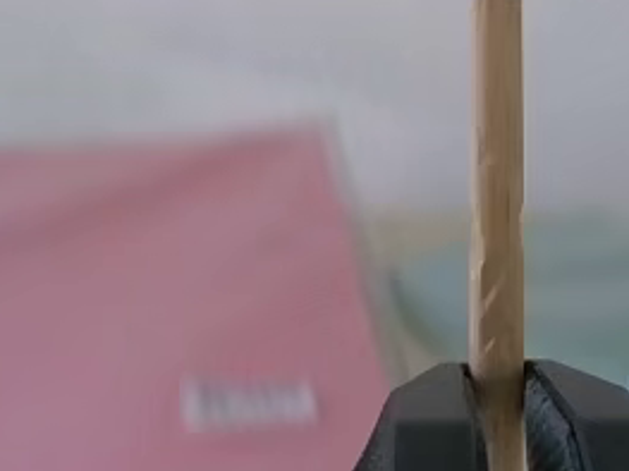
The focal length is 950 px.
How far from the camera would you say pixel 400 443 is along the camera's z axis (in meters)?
0.07

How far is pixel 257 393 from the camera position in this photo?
409mm

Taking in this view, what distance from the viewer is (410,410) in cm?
7.9

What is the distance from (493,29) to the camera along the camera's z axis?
0.10 meters
